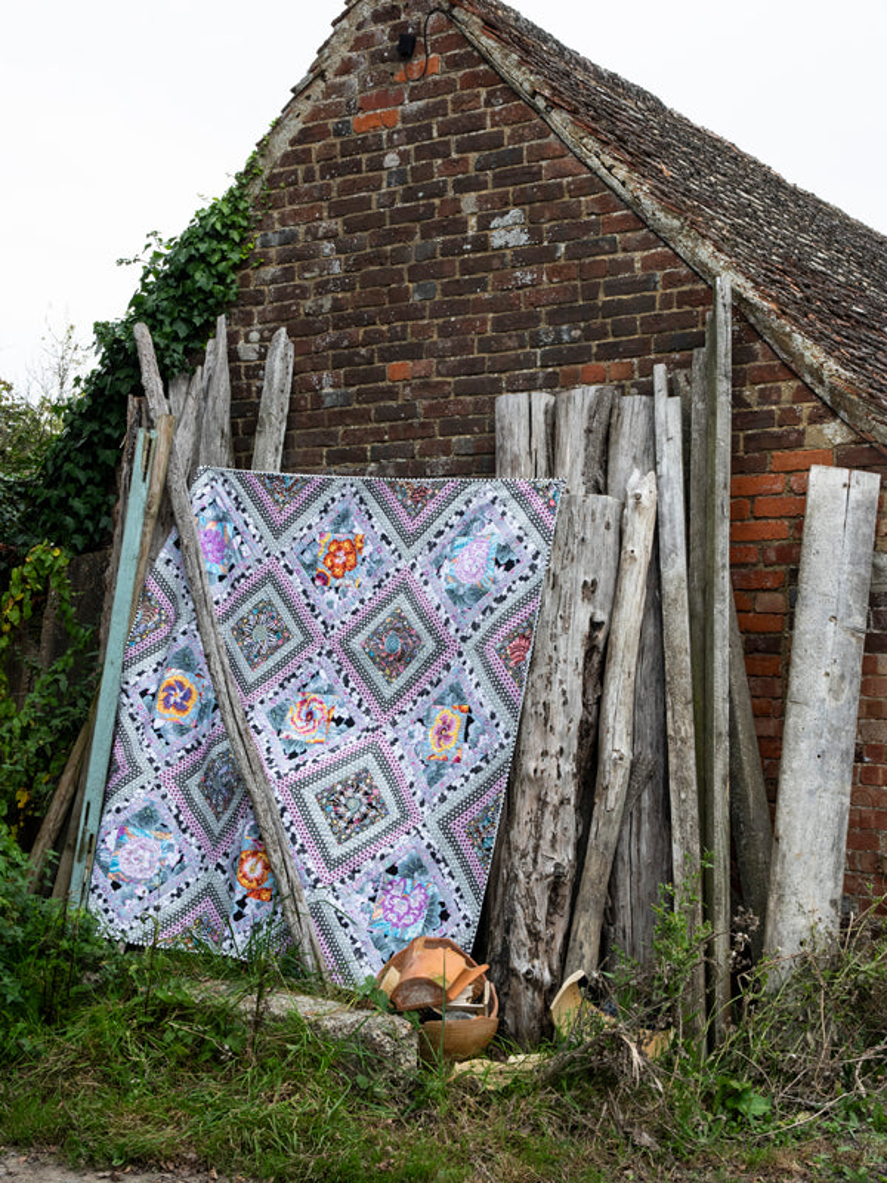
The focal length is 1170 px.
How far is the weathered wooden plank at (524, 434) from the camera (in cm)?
504.7
